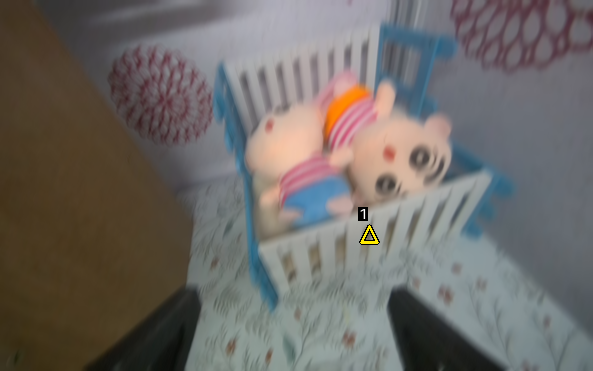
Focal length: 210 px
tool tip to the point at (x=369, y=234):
18.2 centimeters
